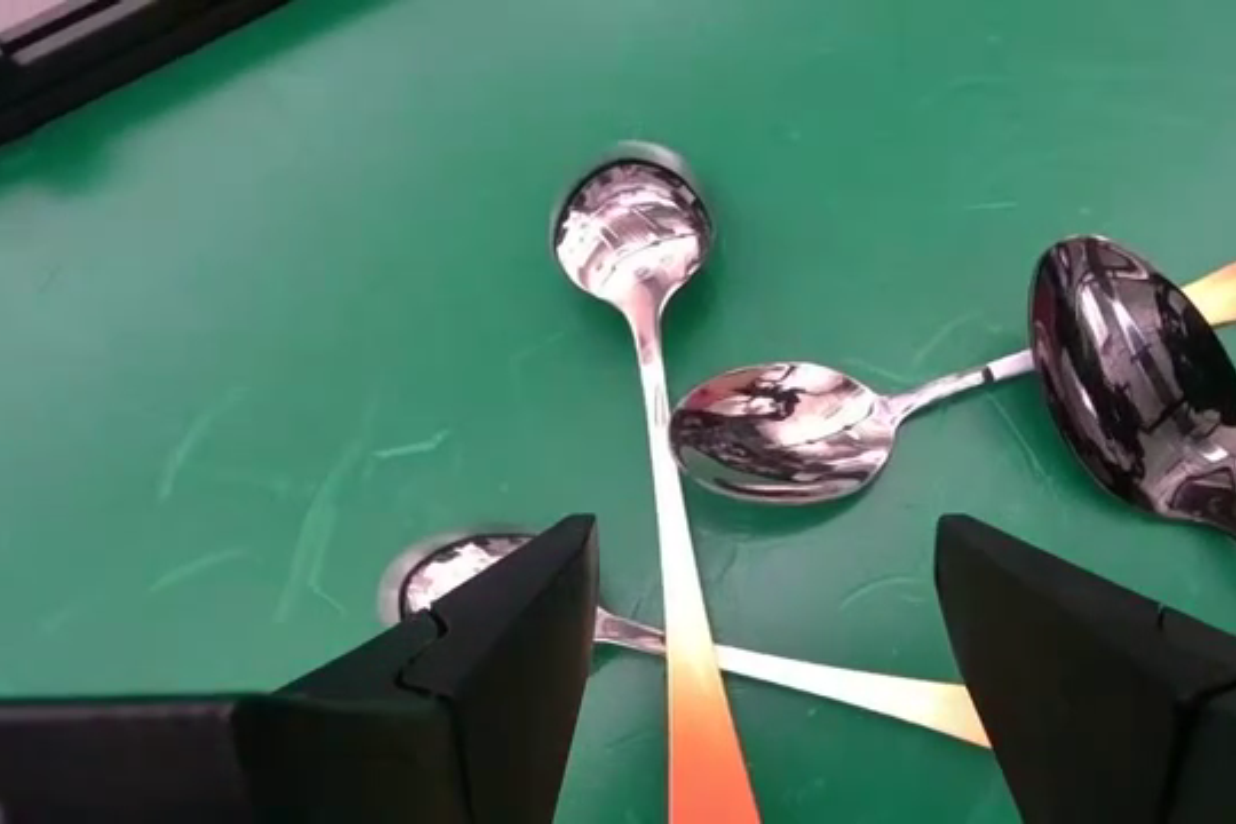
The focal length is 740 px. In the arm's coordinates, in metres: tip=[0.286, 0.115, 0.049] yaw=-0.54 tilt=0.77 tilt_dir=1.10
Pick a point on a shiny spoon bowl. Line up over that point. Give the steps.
Shiny spoon bowl: pixel (440, 564)
Spot straight below the gripper: (765, 607)
Error right in the picture ≈ -0.070 m
Error up in the picture ≈ 0.010 m
Picture right, in the arm's axes = (cos(yaw), sin(yaw)) = (cos(-0.54), sin(-0.54)) = (0.858, -0.514)
Picture up, in the arm's axes = (-sin(yaw), cos(yaw)) = (0.514, 0.858)
Move = error right × picture right + error up × picture up = -0.070 × (0.858, -0.514) + 0.010 × (0.514, 0.858) = (-0.055, 0.045) m
Goal = tip + move = (0.286, 0.115) + (-0.055, 0.045) = (0.231, 0.160) m
Distance to move = √((-0.055)² + 0.045²) = 0.071 m
Lined up before the move (within 0.02 m)? 0.071 ≥ 0.02, so no
